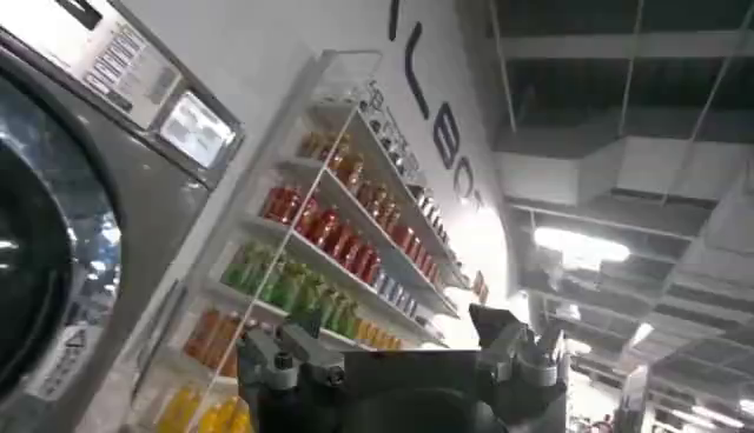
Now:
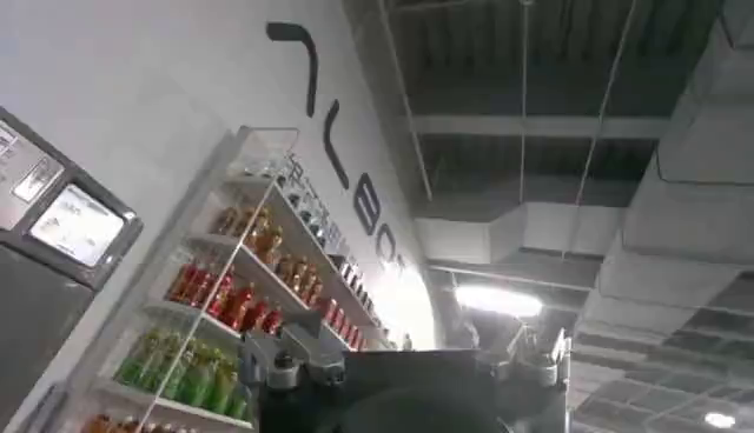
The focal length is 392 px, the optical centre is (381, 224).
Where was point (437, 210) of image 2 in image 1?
[521, 144]
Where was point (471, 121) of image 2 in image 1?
[570, 43]
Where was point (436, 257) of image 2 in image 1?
[516, 194]
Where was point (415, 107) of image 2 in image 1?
[504, 27]
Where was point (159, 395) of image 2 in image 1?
[257, 297]
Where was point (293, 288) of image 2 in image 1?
[373, 214]
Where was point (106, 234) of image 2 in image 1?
[216, 140]
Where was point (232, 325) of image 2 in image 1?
[317, 243]
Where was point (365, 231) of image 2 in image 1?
[444, 163]
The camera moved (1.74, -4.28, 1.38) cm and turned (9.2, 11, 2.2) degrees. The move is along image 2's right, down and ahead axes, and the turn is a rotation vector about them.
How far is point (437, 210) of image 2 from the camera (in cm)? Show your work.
Same point in image 1: (521, 144)
Lens distortion: small
Without the rotation = (521, 144) rotated by (-9.2, -11, -2.2) degrees = (437, 207)
Shift in y = 207 - 210 = -3 px, too small to triangulate
Estimated depth ≈ 541.6 cm
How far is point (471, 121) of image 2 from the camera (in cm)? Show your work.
Same point in image 1: (570, 43)
Lens distortion: small
Without the rotation = (570, 43) rotated by (-9.2, -11, -2.2) degrees = (471, 119)
Shift in y = 119 - 121 = -2 px, too small to triangulate
Estimated depth ≈ 400.5 cm
